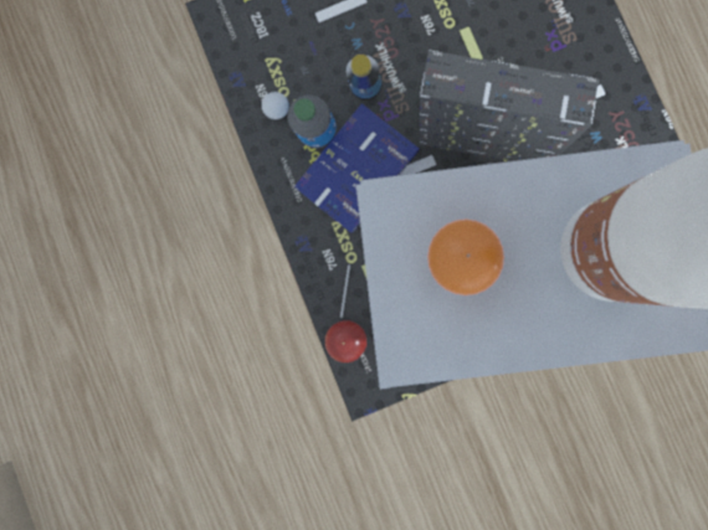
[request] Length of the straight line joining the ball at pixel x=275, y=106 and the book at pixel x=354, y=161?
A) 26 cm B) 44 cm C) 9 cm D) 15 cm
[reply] D
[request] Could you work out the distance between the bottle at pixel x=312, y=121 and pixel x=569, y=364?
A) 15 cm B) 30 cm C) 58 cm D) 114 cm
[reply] C
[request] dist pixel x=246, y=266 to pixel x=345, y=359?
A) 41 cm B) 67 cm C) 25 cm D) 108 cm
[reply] D
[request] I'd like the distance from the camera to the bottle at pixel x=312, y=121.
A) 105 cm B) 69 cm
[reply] A
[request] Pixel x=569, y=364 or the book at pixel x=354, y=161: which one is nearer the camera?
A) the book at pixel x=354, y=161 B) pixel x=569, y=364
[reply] B
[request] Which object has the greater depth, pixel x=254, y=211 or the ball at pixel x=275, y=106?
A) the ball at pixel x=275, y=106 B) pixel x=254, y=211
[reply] B
